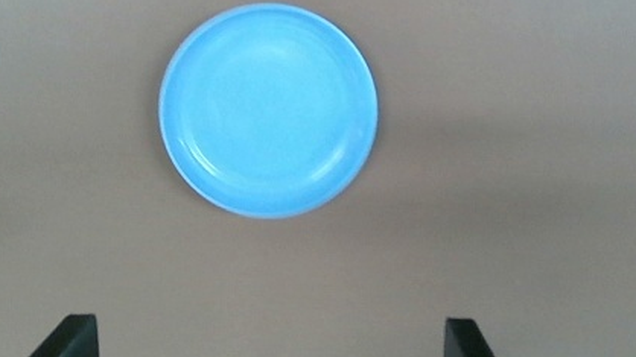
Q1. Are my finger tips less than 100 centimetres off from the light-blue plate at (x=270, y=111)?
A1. Yes.

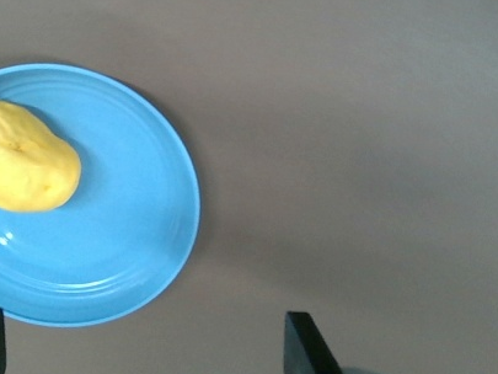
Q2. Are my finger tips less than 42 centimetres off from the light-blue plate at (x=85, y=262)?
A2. Yes.

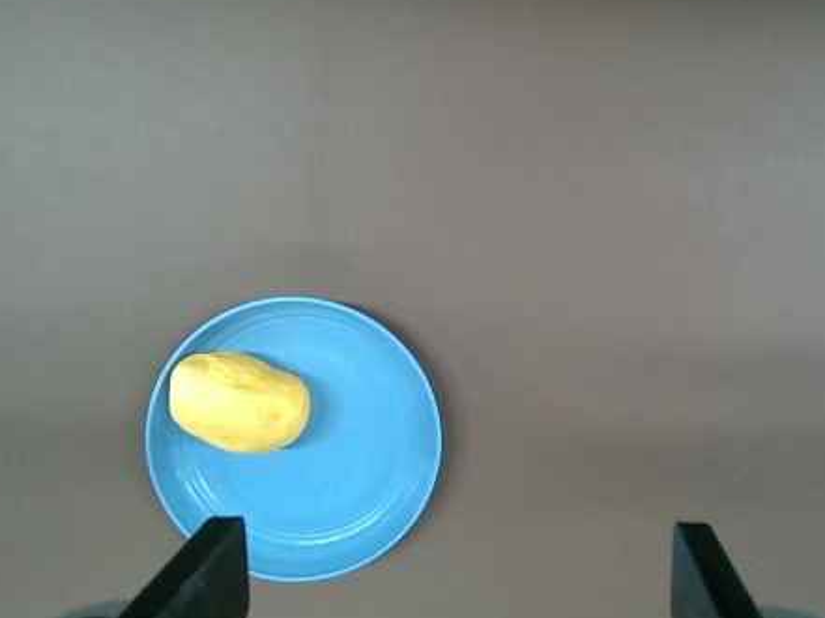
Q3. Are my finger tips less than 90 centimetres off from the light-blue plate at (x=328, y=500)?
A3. Yes.

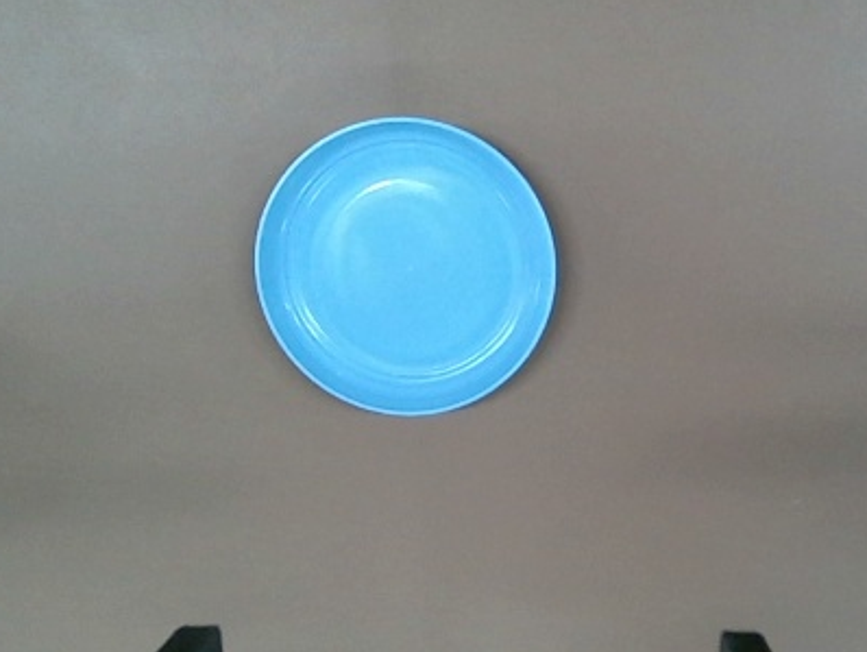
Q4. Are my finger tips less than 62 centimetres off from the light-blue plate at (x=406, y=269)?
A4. Yes.

